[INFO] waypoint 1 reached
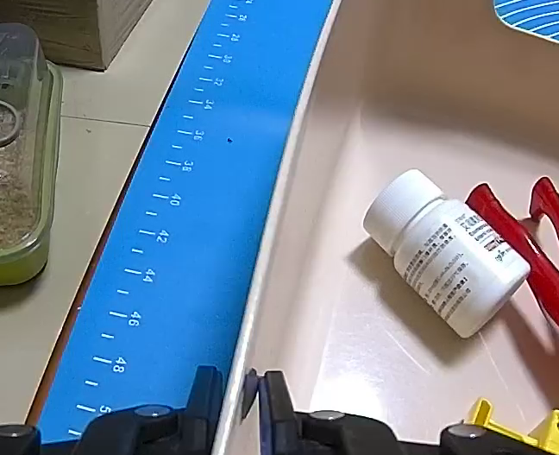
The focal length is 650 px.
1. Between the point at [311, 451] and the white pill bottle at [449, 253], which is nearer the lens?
the point at [311, 451]
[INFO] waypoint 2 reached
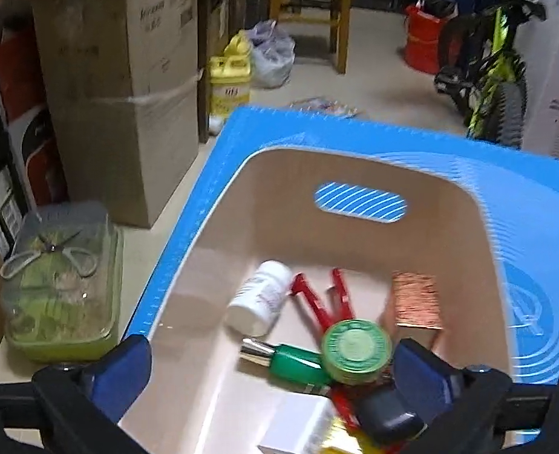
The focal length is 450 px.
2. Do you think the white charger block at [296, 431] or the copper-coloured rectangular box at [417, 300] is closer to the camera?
Going with the white charger block.
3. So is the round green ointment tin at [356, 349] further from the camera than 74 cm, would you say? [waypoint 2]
no
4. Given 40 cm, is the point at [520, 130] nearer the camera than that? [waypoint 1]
yes
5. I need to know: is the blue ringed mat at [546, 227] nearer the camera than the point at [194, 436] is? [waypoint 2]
no
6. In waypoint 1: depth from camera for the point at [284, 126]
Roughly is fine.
Looks like 30 cm.
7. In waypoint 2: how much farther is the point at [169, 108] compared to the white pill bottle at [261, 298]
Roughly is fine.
by 71 cm
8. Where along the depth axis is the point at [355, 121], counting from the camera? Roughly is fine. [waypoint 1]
29 cm or so.
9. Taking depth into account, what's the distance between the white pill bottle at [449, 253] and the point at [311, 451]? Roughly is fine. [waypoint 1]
My estimate is 14 cm.
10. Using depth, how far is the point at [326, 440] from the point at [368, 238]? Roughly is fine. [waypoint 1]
Around 17 cm.
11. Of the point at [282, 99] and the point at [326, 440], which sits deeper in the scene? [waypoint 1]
Probably the point at [282, 99].
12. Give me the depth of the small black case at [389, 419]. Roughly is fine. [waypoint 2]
Looks like 27 cm.
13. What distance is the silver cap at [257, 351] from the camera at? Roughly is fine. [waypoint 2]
Roughly 33 cm.
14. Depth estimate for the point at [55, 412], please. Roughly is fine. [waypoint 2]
7 cm or so.
